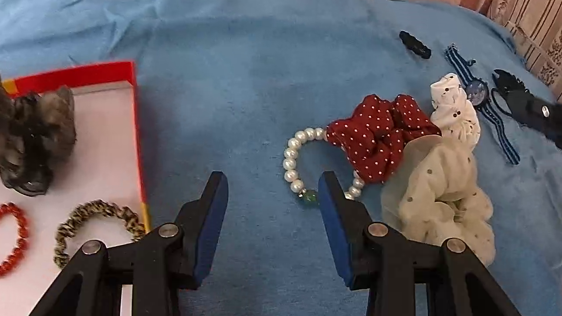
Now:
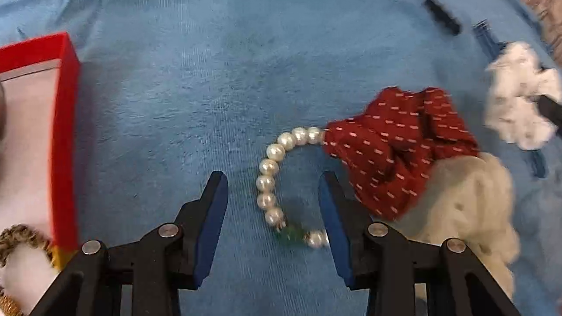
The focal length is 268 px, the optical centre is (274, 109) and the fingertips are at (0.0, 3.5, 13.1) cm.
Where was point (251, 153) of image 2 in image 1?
[277, 145]
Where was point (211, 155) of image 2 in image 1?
[249, 147]
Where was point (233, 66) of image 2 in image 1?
[259, 88]
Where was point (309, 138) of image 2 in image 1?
[316, 135]
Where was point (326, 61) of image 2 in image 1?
[325, 83]
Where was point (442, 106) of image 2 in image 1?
[410, 105]
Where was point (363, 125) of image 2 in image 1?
[353, 120]
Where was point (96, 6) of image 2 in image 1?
[143, 45]
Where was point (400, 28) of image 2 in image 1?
[380, 57]
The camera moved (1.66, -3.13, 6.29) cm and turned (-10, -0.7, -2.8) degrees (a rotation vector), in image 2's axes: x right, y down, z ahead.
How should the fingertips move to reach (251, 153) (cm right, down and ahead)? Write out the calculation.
Match in image 1: (277, 145)
Lens distortion: small
Corrected for the turn = (277, 145) rotated by (10, 0.7, 2.8) degrees = (280, 98)
Parallax in y = 98 - 153 = -55 px
Pixels from centre = 98 - 109 = -11 px
Depth = (focal length * move down - pixels from centre * move ahead) / parallax = (268 * (-3.13) - (-11) * 6.29) / (-55) = (-838.84 - (-69.19)) / (-55) = -769.65 / (-55) = 14.0 cm
Right of the camera = (x - centre x) * depth / focal length = (251 - 274) * 14.0 / 268 = -1.2 cm
Down from the camera = (y - centre y) * depth / focal length = (153 - 109) * 14.0 / 268 = 2.3 cm
From the fingertips = (right, down, depth) - fingertips = (-1.2, 2.3, 14.0) - (0.0, 3.5, 13.1) = (-1.2, -1.2, 0.9) cm
Between the fingers? maybe
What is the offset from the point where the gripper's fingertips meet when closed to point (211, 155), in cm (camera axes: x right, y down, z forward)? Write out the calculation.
Match in image 1: (249, 147)
Lens distortion: small
Corrected for the turn = (249, 147) rotated by (10, 0.7, 2.8) degrees = (252, 99)
Parallax in y = 99 - 155 = -56 px
Pixels from centre = 99 - 109 = -10 px
Depth = (focal length * move down - pixels from centre * move ahead) / parallax = (268 * (-3.13) - (-10) * 6.29) / (-56) = (-838.84 - (-62.9)) / (-56) = -775.94 / (-56) = 13.9 cm
Right of the camera = (x - centre x) * depth / focal length = (211 - 274) * 13.9 / 268 = -3.3 cm
Down from the camera = (y - centre y) * depth / focal length = (155 - 109) * 13.9 / 268 = 2.4 cm
From the fingertips = (right, down, depth) - fingertips = (-3.3, 2.4, 13.9) - (0.0, 3.5, 13.1) = (-3.3, -1.1, 0.8) cm
Between the fingers? maybe
